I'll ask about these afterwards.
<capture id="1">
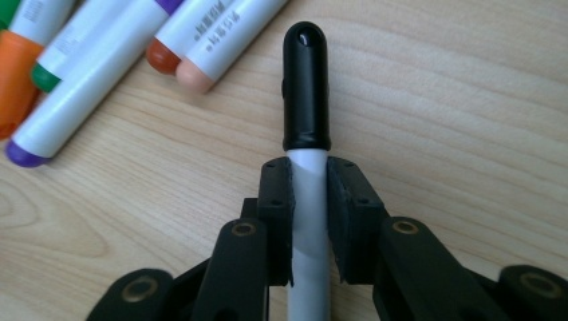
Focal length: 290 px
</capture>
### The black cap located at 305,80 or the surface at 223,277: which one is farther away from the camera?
black cap located at 305,80

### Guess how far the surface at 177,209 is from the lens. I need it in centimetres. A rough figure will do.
12

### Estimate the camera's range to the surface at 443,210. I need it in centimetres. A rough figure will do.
11

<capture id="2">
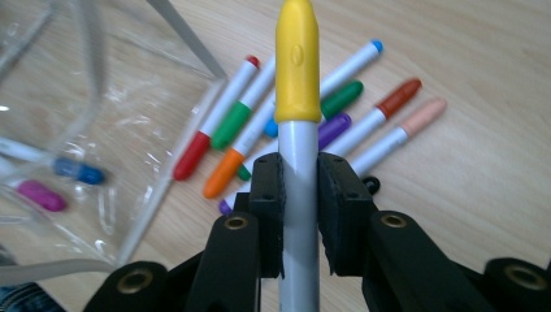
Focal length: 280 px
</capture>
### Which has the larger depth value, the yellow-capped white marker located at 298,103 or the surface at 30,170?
surface at 30,170

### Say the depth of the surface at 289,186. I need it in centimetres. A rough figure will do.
10

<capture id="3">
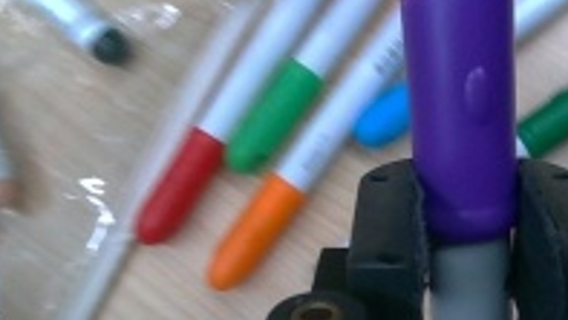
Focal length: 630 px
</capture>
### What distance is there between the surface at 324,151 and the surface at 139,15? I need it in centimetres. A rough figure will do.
10

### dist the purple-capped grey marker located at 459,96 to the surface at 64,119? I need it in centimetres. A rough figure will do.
22

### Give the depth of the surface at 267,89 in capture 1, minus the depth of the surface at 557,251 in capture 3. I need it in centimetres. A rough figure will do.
5

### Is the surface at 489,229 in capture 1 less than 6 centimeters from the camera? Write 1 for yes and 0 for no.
0

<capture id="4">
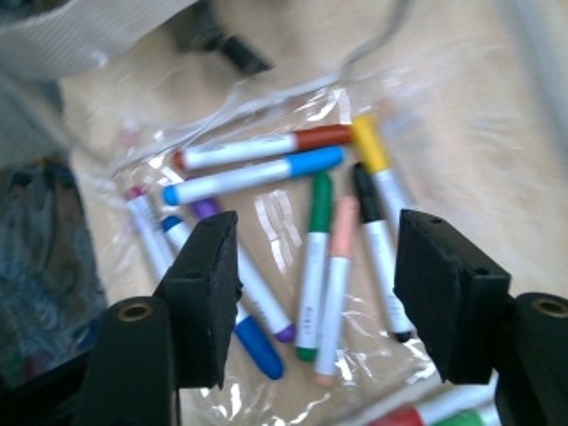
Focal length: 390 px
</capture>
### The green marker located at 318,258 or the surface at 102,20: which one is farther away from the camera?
green marker located at 318,258

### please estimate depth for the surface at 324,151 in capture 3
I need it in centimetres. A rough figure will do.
24

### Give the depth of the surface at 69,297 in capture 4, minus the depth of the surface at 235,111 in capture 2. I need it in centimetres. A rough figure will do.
5

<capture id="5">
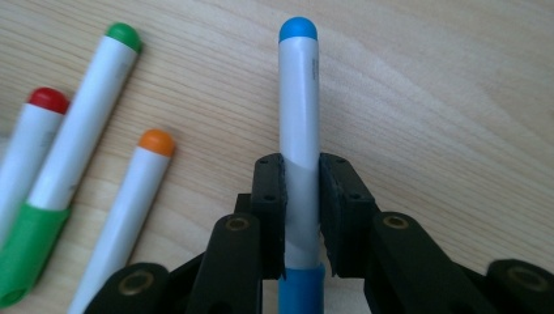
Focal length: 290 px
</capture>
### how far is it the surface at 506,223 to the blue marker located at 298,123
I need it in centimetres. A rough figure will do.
11

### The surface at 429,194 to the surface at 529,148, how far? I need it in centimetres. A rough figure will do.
5

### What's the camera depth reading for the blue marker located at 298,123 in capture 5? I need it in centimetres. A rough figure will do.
9

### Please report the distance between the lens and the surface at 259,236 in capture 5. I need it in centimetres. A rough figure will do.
6

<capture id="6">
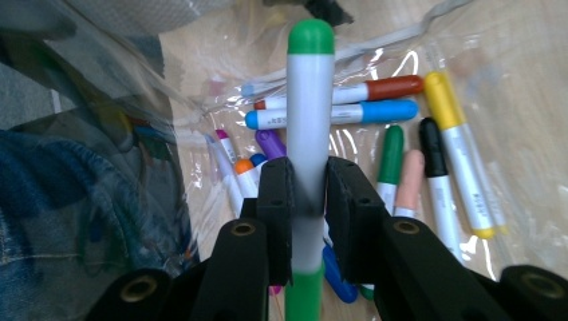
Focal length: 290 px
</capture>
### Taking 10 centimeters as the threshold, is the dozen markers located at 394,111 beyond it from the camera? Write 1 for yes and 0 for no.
1

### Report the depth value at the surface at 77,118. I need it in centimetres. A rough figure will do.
32

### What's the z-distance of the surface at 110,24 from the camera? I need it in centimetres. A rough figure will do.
8

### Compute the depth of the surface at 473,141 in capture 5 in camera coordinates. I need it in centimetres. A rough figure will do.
12

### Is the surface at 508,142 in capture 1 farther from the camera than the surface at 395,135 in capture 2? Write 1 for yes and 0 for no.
0

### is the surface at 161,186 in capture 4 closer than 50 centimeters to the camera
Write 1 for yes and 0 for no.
1

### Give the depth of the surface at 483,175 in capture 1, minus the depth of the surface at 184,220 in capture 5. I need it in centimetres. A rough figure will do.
-2

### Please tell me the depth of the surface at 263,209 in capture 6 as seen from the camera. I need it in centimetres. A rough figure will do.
7

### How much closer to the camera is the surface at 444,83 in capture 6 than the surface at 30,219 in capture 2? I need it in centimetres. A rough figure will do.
4

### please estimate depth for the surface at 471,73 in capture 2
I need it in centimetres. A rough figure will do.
25

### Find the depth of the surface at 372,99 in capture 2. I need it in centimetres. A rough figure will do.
26

